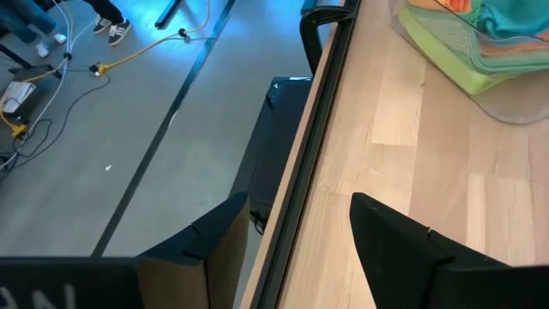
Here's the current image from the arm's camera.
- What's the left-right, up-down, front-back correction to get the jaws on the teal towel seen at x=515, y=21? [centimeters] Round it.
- 23 cm right, 9 cm up, 22 cm forward
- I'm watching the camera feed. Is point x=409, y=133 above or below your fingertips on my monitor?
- above
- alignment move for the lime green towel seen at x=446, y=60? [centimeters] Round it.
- 18 cm right, 5 cm up
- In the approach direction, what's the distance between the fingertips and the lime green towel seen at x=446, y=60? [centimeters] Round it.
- 23 cm
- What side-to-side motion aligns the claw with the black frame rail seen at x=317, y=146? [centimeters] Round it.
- 4 cm right
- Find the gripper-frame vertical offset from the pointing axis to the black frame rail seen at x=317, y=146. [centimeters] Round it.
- 4 cm down
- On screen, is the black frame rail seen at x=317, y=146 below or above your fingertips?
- above
